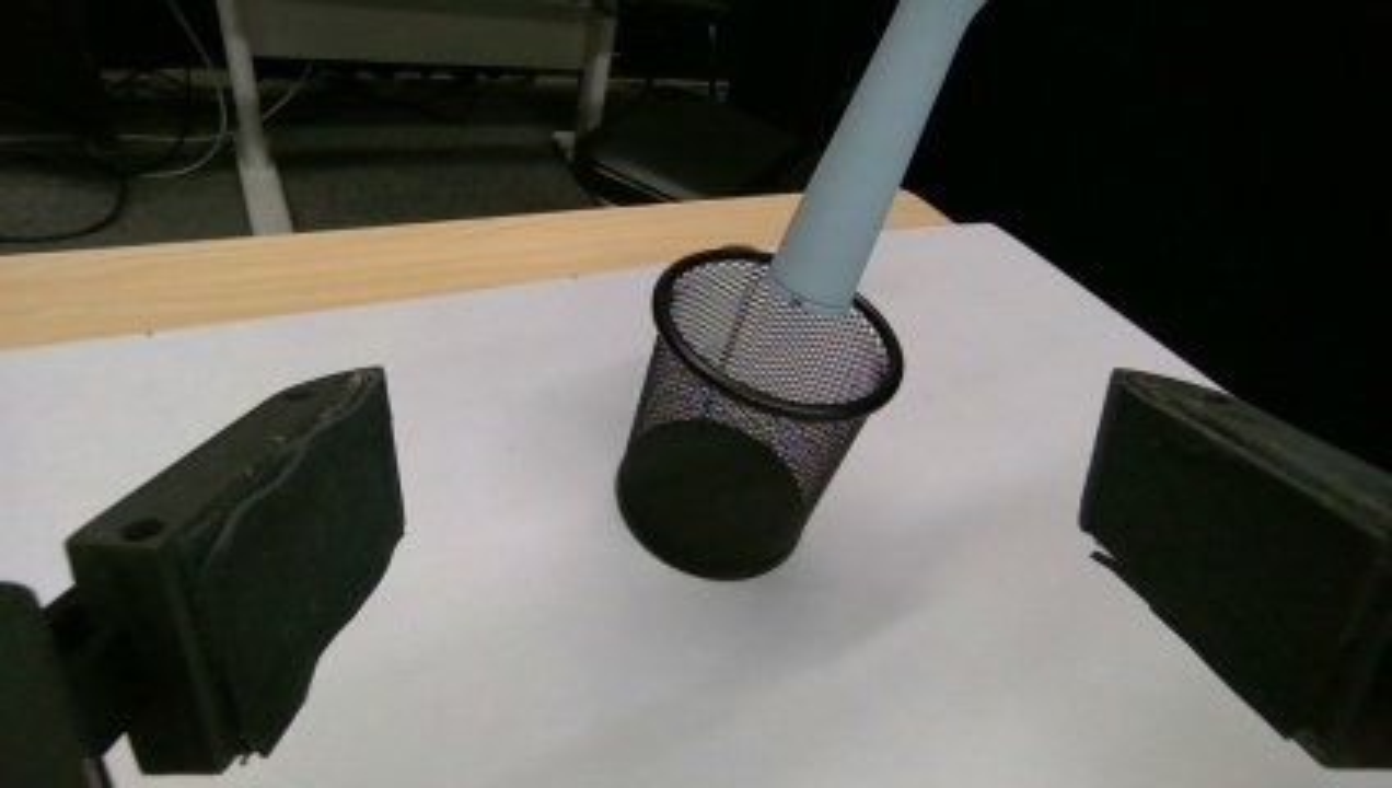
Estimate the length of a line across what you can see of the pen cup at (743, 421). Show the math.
Real size ≈ 7.3 cm
Edge pixels: (647, 376), (838, 465)
Size in pixels = sqrt((838 - 647)^2 + (465 - 376)^2) = 211 px
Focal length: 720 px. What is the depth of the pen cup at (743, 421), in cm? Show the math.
Distance = focal length * real size / size in pixels = 720 * 7.3 / 211 = 24.9 cm
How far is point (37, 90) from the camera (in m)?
1.184
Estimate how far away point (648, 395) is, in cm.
25.6
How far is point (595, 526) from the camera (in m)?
0.288
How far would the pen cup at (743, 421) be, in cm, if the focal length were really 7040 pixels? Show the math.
Distance = focal length * real size / size in pixels = 7040 * 7.3 / 211 = 243.6 cm
